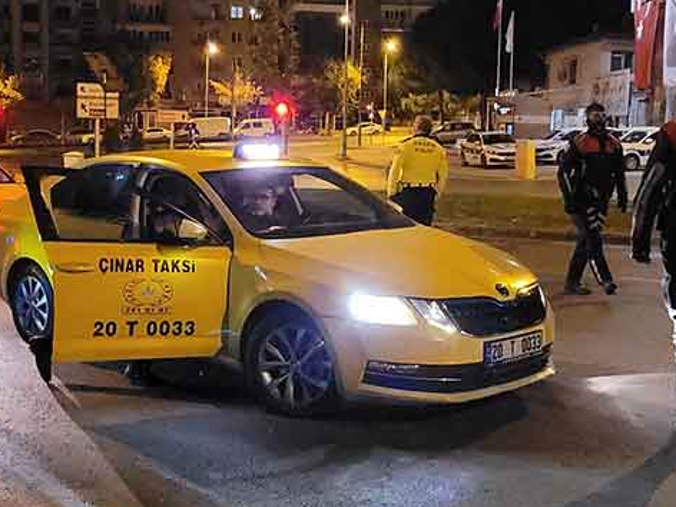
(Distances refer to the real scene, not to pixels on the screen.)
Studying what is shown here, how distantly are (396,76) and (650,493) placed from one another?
7598cm

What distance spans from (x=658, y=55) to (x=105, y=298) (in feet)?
130

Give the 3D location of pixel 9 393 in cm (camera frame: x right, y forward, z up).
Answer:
(-218, 718, -93)

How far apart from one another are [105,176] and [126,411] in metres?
2.05

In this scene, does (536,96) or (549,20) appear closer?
(536,96)

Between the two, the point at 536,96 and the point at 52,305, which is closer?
the point at 52,305

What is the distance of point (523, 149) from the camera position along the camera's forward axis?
3462cm

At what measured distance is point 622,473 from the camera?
5.76m

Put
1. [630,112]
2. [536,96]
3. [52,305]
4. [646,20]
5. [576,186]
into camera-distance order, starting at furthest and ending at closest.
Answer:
[536,96] → [630,112] → [646,20] → [576,186] → [52,305]

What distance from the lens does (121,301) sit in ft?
22.1

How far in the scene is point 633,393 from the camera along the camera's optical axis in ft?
24.3

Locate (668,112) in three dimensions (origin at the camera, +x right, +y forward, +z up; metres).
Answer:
(13.05, 45.48, 5.61)

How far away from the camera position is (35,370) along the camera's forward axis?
784cm

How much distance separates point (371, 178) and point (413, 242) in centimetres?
2561

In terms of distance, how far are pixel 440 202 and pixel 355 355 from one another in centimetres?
1594

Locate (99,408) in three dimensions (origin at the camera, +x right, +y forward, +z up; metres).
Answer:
(-1.50, 6.86, -0.98)

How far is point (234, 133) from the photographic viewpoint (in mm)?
49297

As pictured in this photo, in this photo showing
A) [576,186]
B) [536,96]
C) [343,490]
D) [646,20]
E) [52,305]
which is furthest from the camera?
[536,96]

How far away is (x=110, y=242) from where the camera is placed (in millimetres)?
6884

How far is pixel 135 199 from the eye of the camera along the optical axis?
7514mm

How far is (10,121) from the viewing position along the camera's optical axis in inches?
3019

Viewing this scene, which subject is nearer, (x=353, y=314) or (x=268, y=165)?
(x=353, y=314)

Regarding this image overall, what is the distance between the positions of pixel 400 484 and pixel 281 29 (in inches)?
1659
